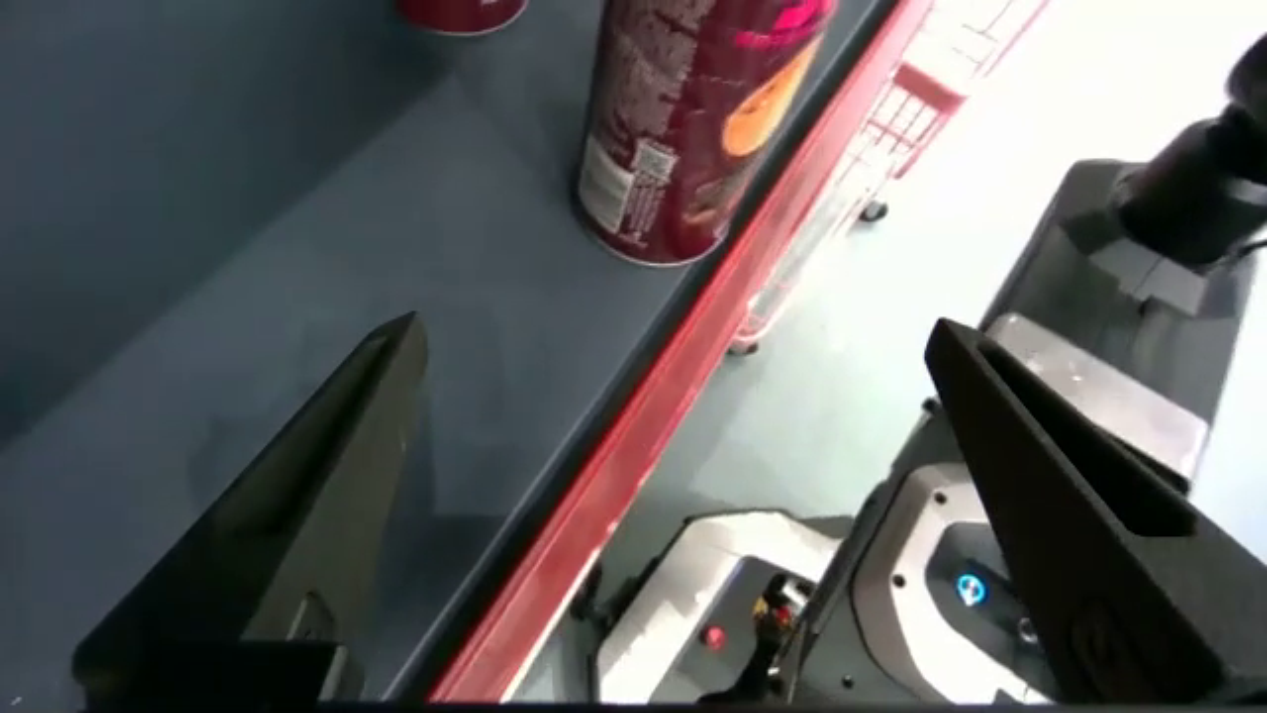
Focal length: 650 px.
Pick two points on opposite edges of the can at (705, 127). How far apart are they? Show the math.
True size ≈ 5.9 cm
Endpoints: (590, 109), (770, 137)
Size in the image = sqrt((770 - 590)^2 + (137 - 109)^2) = 182 px
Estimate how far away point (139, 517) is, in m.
0.194
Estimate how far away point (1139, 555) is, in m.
0.076
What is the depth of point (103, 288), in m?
0.220
